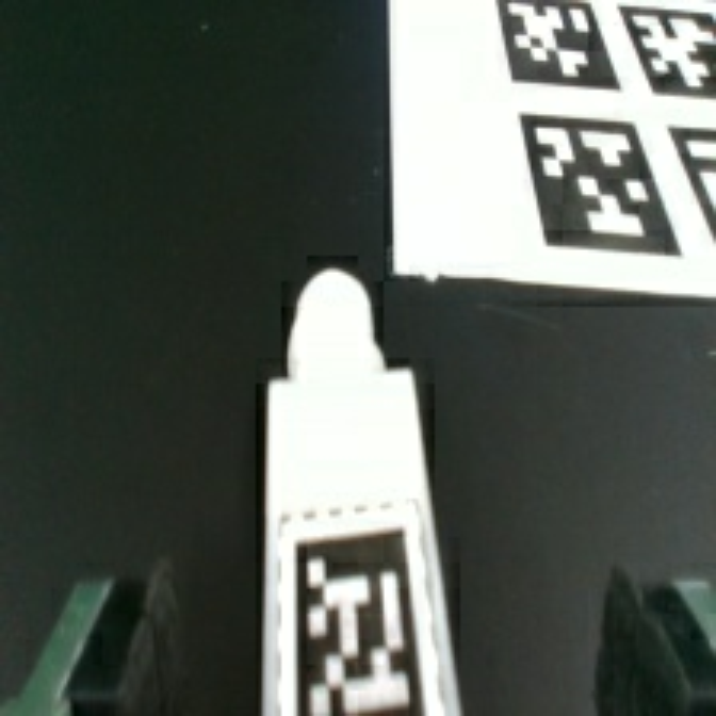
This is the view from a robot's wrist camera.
(1) Give me the depth of point x=378, y=592.
Solution: 0.081 m
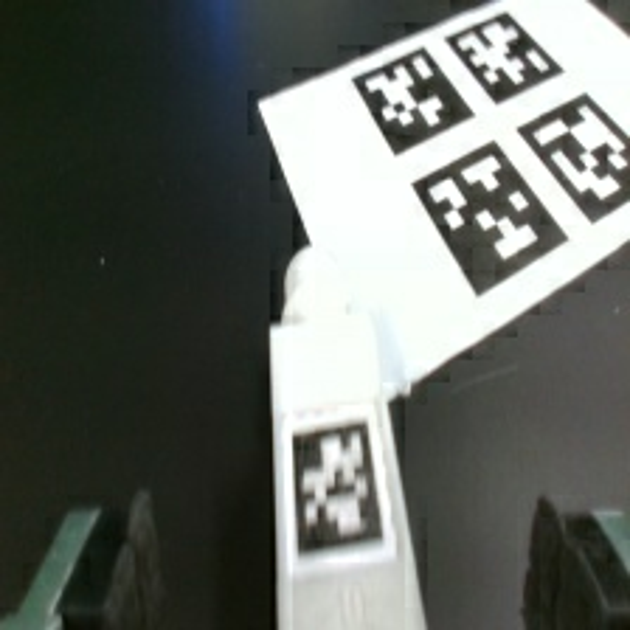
(2) Give me the depth of point x=468, y=403.
Solution: 0.151 m
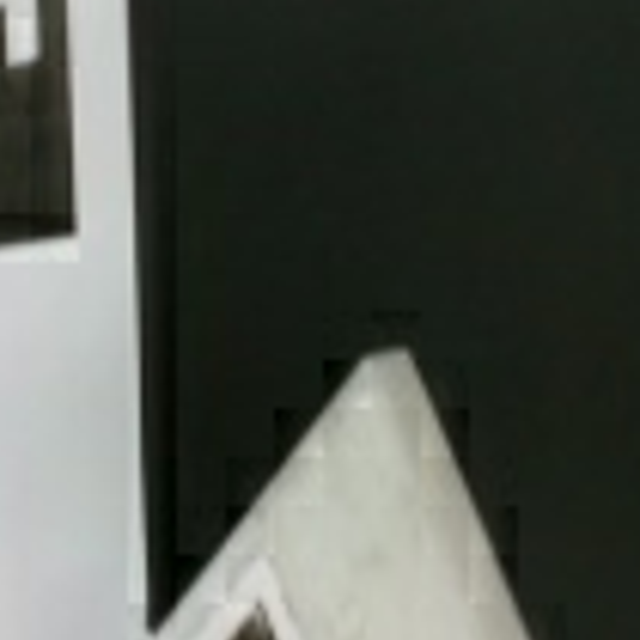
(3) Give me the depth of point x=100, y=636.
Solution: 0.157 m
